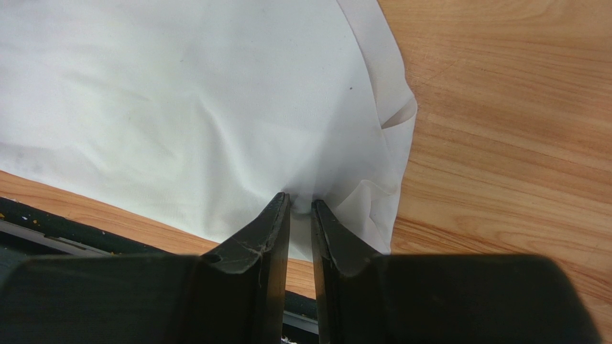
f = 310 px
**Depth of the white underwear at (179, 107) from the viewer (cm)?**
14.3

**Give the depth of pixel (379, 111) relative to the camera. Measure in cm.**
12.8

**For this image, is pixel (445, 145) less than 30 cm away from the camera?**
Yes.

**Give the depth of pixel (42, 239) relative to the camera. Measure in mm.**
210

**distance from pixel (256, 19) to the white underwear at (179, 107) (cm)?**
5.4

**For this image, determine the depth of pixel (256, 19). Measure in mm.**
123

